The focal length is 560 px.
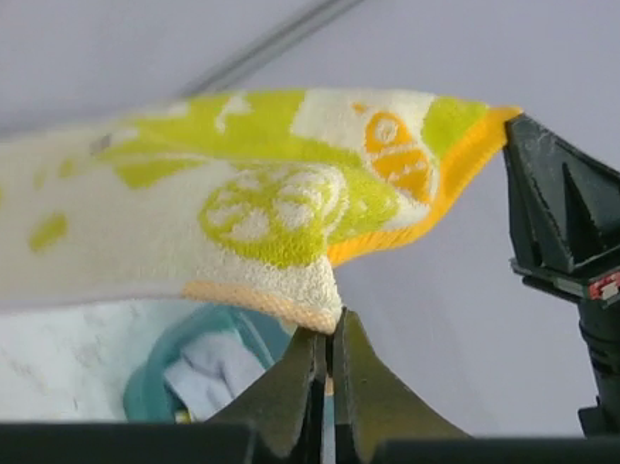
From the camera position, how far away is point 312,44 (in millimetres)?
784

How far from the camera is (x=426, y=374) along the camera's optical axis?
0.841 m

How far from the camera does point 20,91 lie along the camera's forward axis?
0.620 meters

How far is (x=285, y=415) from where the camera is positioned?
0.077 metres

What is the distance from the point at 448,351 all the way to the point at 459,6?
0.480 m

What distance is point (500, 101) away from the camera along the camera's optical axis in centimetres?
70.2

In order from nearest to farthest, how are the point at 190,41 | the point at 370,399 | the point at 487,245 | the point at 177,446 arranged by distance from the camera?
the point at 177,446 → the point at 370,399 → the point at 190,41 → the point at 487,245

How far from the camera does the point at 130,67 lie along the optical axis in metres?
0.693

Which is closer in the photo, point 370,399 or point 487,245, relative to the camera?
point 370,399

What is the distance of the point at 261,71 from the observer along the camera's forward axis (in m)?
0.821

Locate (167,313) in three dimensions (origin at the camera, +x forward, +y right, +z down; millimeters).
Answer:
(743, -188, 108)

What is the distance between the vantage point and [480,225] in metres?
0.762

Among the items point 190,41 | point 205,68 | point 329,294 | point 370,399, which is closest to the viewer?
point 370,399

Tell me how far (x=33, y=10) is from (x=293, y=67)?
0.384 meters

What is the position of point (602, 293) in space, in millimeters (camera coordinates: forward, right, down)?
(263, 143, 30)

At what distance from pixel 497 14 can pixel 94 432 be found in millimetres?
751

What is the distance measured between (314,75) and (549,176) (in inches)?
22.38

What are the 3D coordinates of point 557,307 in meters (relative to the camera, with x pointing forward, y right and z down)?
(0.742, 0.339, 0.104)

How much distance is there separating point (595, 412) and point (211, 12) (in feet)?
1.881

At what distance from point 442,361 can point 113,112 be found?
0.605 meters

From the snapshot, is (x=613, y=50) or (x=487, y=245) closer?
(x=613, y=50)

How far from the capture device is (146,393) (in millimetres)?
612

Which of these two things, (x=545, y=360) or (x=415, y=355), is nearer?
(x=545, y=360)
